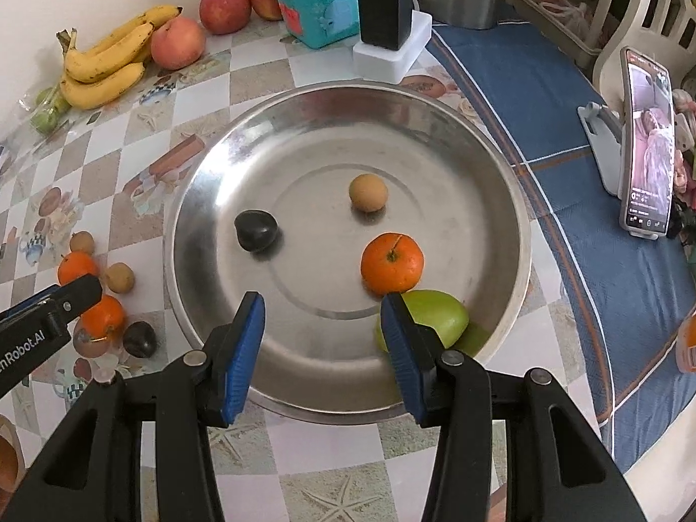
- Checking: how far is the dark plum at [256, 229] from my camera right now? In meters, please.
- 0.198 m from the camera.
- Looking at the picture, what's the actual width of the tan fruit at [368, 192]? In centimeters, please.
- Looks like 2.5 cm.
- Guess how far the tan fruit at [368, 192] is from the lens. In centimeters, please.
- Somewhere near 19.9 cm.
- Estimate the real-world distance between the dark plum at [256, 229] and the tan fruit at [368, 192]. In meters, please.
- That's roughly 0.076 m.
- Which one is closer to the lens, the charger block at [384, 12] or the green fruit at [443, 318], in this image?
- It's the green fruit.
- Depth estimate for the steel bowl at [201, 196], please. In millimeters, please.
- It's about 214 mm away.
